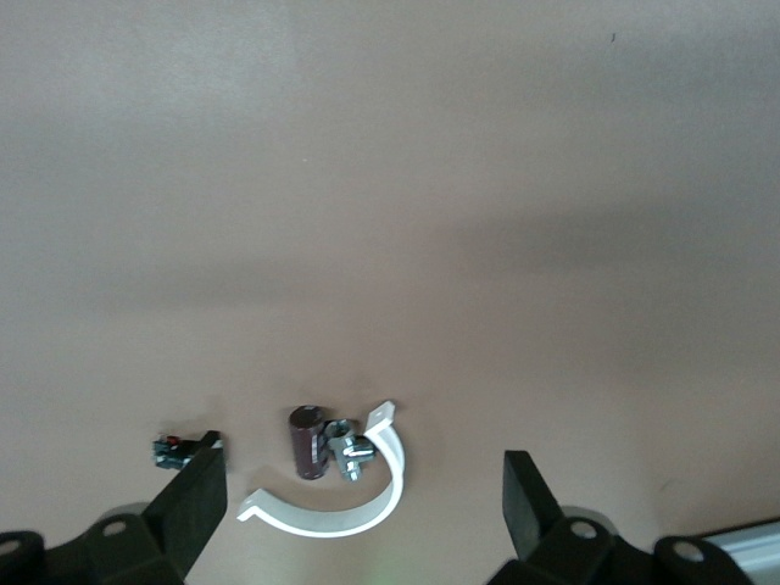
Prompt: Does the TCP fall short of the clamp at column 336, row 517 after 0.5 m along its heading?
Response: No

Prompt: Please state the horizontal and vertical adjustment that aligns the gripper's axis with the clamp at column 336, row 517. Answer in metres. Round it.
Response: To center the clamp at column 336, row 517 on the tool axis, the gripper moves 0.05 m to the left and 0.18 m down.

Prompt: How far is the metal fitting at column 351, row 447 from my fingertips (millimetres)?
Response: approx 258 mm

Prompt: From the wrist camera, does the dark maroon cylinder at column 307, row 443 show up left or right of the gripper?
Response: Going by the photo, left.

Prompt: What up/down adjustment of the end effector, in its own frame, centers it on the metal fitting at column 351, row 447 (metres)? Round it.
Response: The gripper's vertical error to the metal fitting at column 351, row 447, expressed in its own frame, is 0.09 m down.

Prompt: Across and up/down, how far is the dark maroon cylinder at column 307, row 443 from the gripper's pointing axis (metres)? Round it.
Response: The gripper should go 0.06 m to the left and 0.08 m down.

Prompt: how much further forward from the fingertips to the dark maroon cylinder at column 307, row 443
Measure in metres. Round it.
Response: About 0.23 m.

